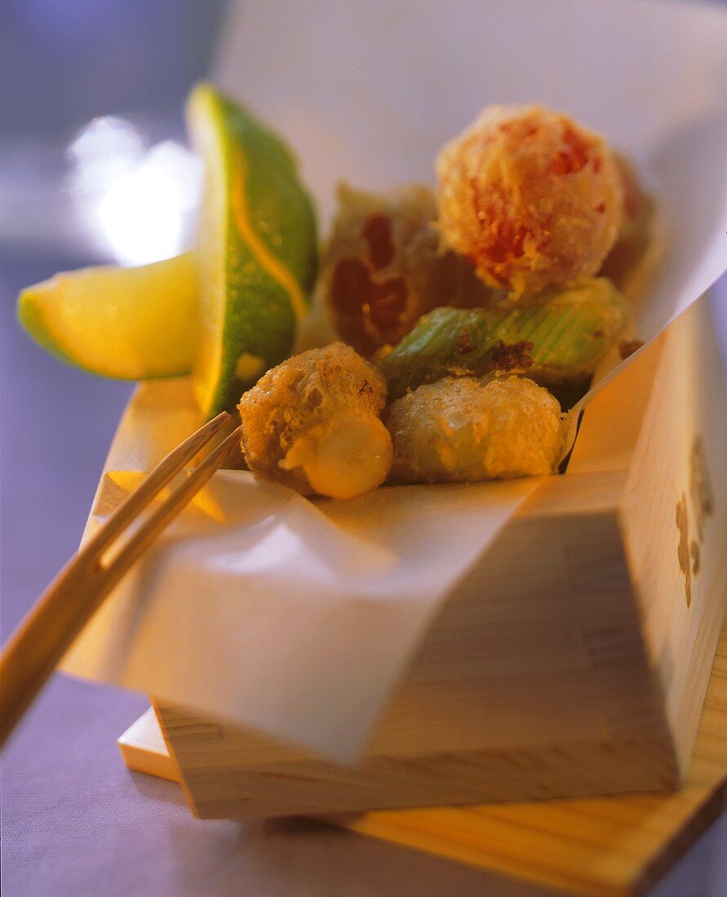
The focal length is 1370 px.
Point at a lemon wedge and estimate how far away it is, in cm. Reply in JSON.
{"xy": [118, 317], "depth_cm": 26.1}
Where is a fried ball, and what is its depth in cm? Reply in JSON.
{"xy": [529, 197], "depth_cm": 24.0}
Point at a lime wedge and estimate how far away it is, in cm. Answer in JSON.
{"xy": [247, 248], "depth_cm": 25.5}
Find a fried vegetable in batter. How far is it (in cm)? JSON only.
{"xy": [512, 338], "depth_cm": 23.5}
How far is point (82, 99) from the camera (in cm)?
37.1
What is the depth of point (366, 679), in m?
0.18
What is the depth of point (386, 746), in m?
0.21
